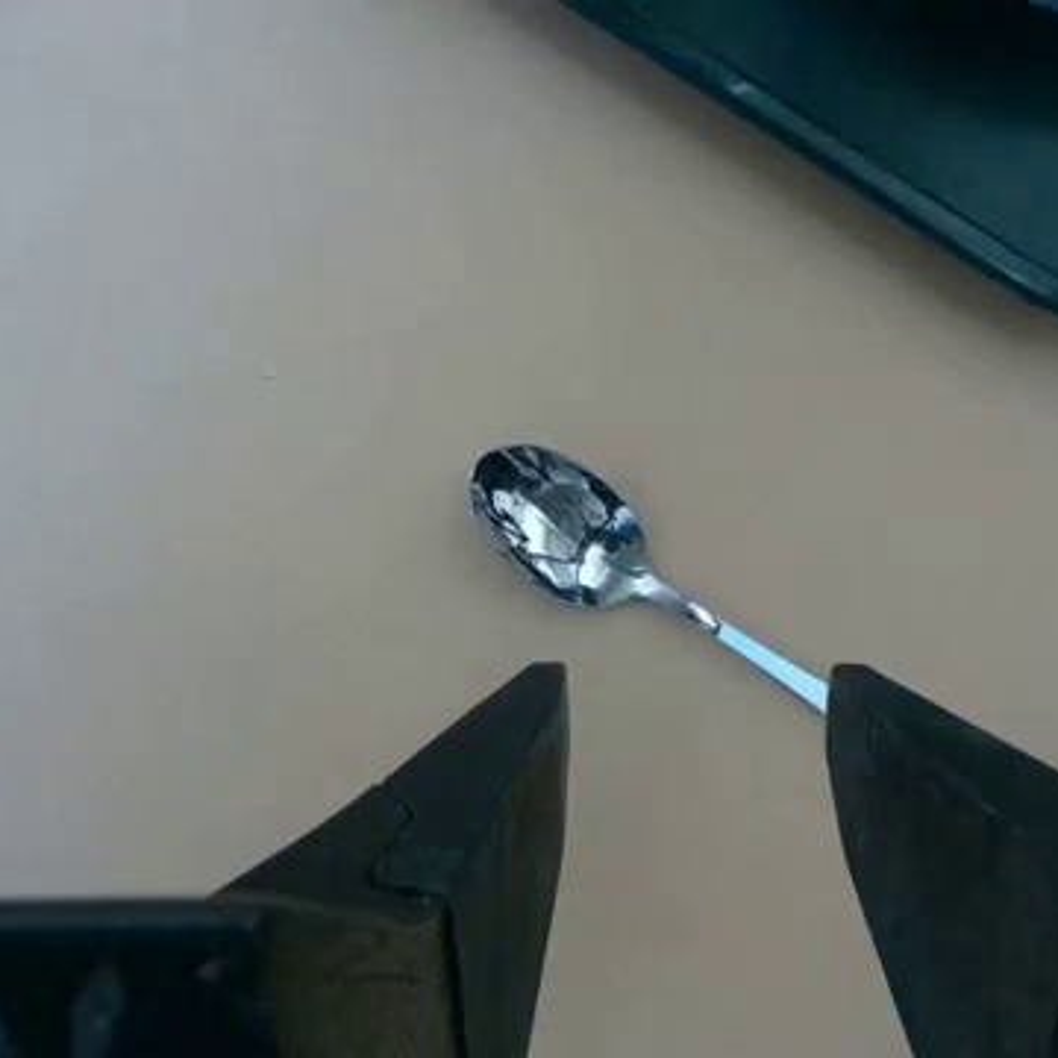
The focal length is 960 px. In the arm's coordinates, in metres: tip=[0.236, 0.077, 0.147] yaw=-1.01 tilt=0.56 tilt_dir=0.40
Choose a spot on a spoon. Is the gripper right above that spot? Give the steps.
Spoon: pixel (556, 527)
Spot straight below the gripper: (593, 725)
Gap right in the picture ≈ -0.011 m
Gap up in the picture ≈ 0.053 m
Picture right, in the arm's axes = (cos(yaw), sin(yaw)) = (cos(-1.01), sin(-1.01)) = (0.532, -0.847)
Picture up, in the arm's axes = (-sin(yaw), cos(yaw)) = (0.847, 0.532)
Move = gap right × picture right + gap up × picture up = -0.011 × (0.532, -0.847) + 0.053 × (0.847, 0.532) = (0.039, 0.038) m
Target = tip + move = (0.236, 0.077) + (0.039, 0.038) = (0.275, 0.115) m
Length of the move = √(0.039² + 0.038²) = 0.054 m
Lined up (within 0.02 m)? 0.054 ≥ 0.02, so no
